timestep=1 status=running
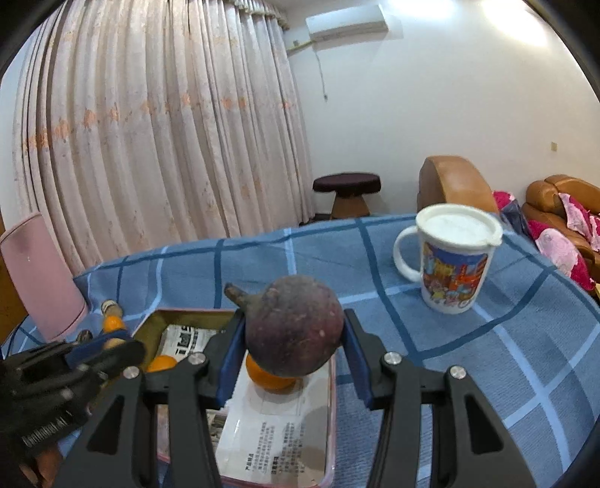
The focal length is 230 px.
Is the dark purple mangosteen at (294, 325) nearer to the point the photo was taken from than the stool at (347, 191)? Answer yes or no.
Yes
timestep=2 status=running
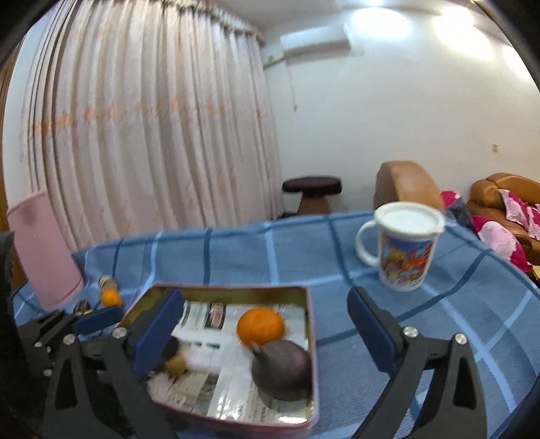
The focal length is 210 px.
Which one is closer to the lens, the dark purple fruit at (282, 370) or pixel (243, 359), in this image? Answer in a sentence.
Between the dark purple fruit at (282, 370) and pixel (243, 359), the one more in the foreground is the dark purple fruit at (282, 370).
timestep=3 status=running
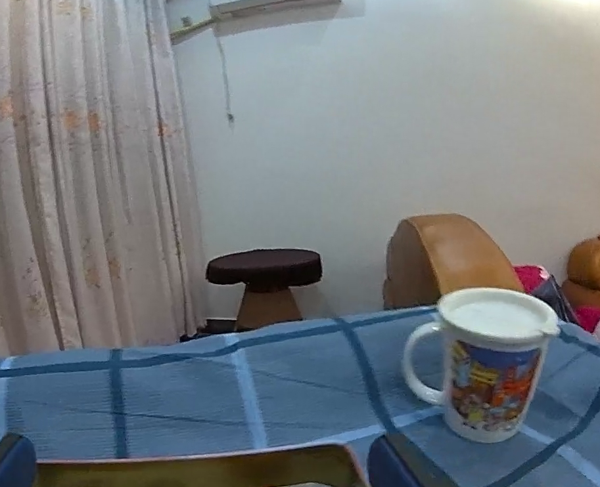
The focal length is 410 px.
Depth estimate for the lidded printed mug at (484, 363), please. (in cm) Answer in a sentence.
The camera sees the lidded printed mug at (484, 363) at a depth of 25.2 cm.
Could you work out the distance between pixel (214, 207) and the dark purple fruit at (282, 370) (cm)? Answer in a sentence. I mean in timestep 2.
Going straight from pixel (214, 207) to the dark purple fruit at (282, 370) covers 160.2 cm.
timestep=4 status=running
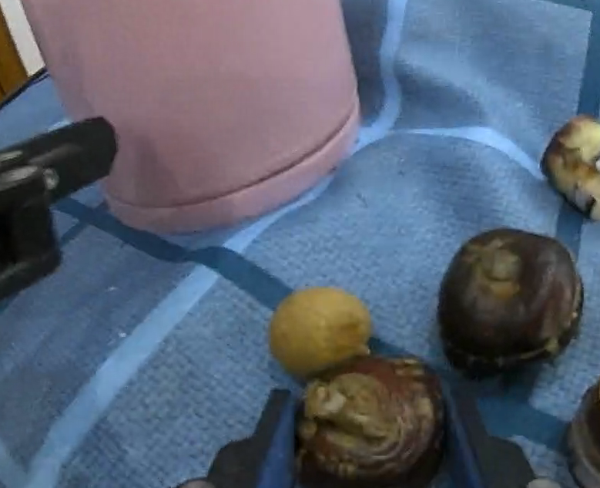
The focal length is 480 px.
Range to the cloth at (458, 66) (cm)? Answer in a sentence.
From the lens, the cloth at (458, 66) is about 20.7 cm away.
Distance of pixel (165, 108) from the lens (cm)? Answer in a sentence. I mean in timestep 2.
From where the picture was taken, pixel (165, 108) is about 111.1 cm away.
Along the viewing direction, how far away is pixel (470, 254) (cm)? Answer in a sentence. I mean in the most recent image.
Pixel (470, 254) has a depth from the camera of 12.8 cm.
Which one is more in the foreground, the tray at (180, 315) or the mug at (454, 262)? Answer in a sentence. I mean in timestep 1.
Of the tray at (180, 315) and the mug at (454, 262), the camera is closer to the mug.
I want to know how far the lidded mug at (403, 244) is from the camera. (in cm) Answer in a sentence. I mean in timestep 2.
The lidded mug at (403, 244) appears at a camera distance of 19.7 cm.
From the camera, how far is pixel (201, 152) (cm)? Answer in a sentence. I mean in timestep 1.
The distance between the lens and pixel (201, 152) is 122.3 cm.
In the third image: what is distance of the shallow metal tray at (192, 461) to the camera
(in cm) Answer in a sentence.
The camera sees the shallow metal tray at (192, 461) at a depth of 19.5 cm.
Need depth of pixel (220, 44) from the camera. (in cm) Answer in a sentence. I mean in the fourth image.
The estimated depth of pixel (220, 44) from the camera is 15.2 cm.
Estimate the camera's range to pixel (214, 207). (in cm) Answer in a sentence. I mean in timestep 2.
From where the picture was taken, pixel (214, 207) is about 164.4 cm away.
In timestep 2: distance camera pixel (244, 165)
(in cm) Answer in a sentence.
Along the camera's viewing axis, pixel (244, 165) is 200.3 cm out.
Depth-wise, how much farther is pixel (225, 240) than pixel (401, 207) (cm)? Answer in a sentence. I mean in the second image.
The difference in camera distance, pixel (225, 240) minus pixel (401, 207), is 9.3 cm.
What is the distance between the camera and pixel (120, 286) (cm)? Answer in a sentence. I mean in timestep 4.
The picture puts pixel (120, 286) at a depth of 17.6 cm.
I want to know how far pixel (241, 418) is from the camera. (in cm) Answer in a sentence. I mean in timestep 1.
Pixel (241, 418) has a depth from the camera of 14.9 cm.
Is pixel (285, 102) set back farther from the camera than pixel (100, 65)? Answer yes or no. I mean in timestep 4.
Yes
